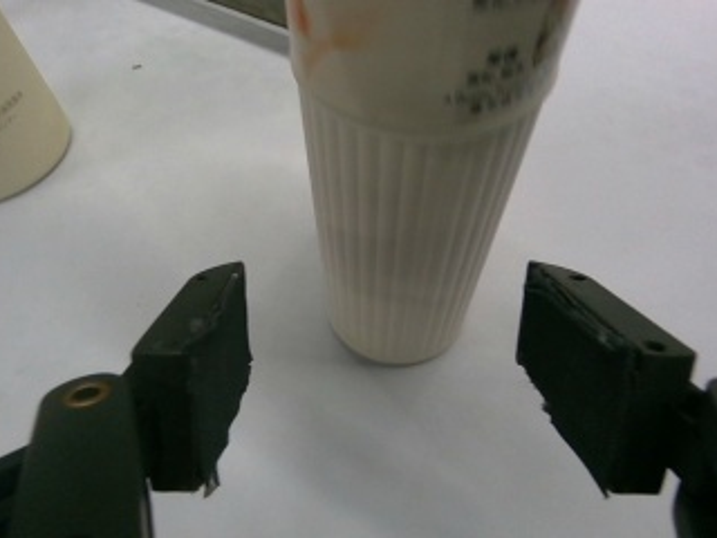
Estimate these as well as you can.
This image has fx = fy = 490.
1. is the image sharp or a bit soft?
It's a bit soft, with the printed text too blurry to read.
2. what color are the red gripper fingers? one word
Black
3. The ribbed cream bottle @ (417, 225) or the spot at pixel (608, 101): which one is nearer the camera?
the ribbed cream bottle @ (417, 225)
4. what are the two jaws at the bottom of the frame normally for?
They close around objects to grip and hold them.
